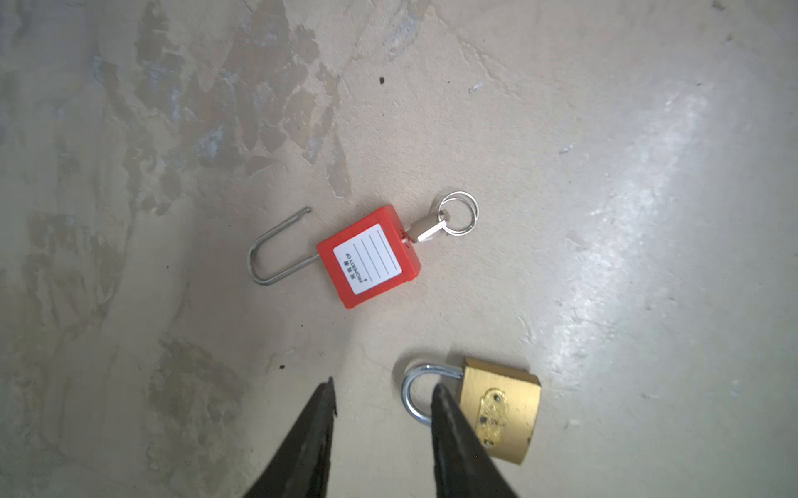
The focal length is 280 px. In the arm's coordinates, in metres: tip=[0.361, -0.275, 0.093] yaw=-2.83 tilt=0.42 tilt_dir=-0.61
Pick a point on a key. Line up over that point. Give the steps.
Key: at (420, 229)
Where the gripper would land: (414, 313)
Error right in the picture ≈ 0.004 m
Error up in the picture ≈ 0.047 m
Picture right, in the arm's axes = (cos(yaw), sin(yaw)) = (cos(-2.83), sin(-2.83)) = (-0.952, -0.307)
Picture up, in the arm's axes = (-sin(yaw), cos(yaw)) = (0.307, -0.952)
Move = error right * picture right + error up * picture up = 0.004 * (-0.952, -0.307) + 0.047 * (0.307, -0.952) = (0.011, -0.046) m
Goal = tip + move = (0.361, -0.275) + (0.011, -0.046) = (0.372, -0.321) m
Length of the move = sqrt(0.011^2 + (-0.046)^2) = 0.047 m
Lined up before the move (within 0.02 m)? 0.047 >= 0.02, so no
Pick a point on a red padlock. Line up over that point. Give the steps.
Red padlock: at (366, 256)
Where the gripper would land: (414, 313)
Error right in the picture ≈ -0.022 m
Error up in the picture ≈ 0.035 m
Picture right, in the arm's axes = (cos(yaw), sin(yaw)) = (cos(-2.83), sin(-2.83)) = (-0.952, -0.307)
Picture up, in the arm's axes = (-sin(yaw), cos(yaw)) = (0.307, -0.952)
Move = error right * picture right + error up * picture up = -0.022 * (-0.952, -0.307) + 0.035 * (0.307, -0.952) = (0.032, -0.027) m
Goal = tip + move = (0.361, -0.275) + (0.032, -0.027) = (0.393, -0.302) m
Length of the move = sqrt(0.032^2 + (-0.027)^2) = 0.042 m
Lined up before the move (within 0.02 m)? 0.042 >= 0.02, so no
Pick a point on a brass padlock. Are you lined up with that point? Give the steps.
Brass padlock: at (501, 409)
Where the gripper would land: (414, 313)
Error right in the picture ≈ 0.050 m
Error up in the picture ≈ -0.040 m
Picture right, in the arm's axes = (cos(yaw), sin(yaw)) = (cos(-2.83), sin(-2.83)) = (-0.952, -0.307)
Picture up, in the arm's axes = (-sin(yaw), cos(yaw)) = (0.307, -0.952)
Move = error right * picture right + error up * picture up = 0.050 * (-0.952, -0.307) + (-0.040) * (0.307, -0.952) = (-0.060, 0.023) m
Goal = tip + move = (0.361, -0.275) + (-0.060, 0.023) = (0.301, -0.252) m
Length of the move = sqrt((-0.060)^2 + 0.023^2) = 0.064 m
Lined up (within 0.02 m)? 0.064 >= 0.02, so no
